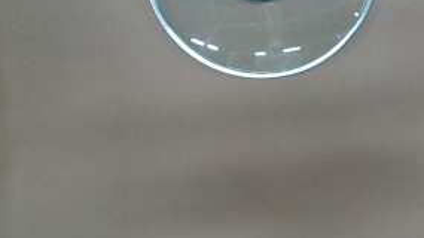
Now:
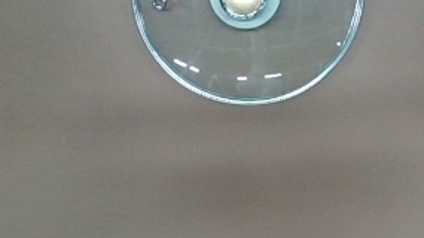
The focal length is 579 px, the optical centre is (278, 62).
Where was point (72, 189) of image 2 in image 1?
[96, 174]
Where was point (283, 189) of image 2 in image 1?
[308, 163]
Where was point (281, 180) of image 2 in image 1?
[306, 153]
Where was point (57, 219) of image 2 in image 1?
[83, 205]
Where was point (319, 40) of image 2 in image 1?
[336, 8]
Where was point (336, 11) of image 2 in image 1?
out of view
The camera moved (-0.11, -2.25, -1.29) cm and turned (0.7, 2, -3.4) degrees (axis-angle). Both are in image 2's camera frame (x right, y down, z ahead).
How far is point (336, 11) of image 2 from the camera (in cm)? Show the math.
Match in image 1: out of view, so can't triangulate
Estimated depth: about 60.1 cm
